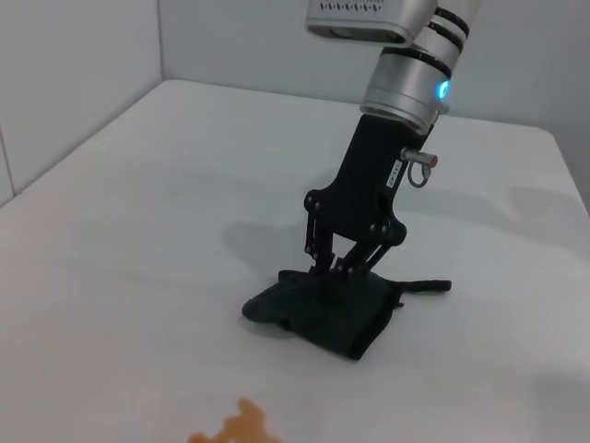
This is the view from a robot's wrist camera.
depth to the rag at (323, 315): 44.0 centimetres
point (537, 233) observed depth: 60.8 centimetres
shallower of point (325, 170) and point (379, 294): point (379, 294)
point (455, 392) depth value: 41.4 centimetres
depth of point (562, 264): 56.3 centimetres
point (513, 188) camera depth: 68.9 centimetres
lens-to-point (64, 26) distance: 63.1 centimetres
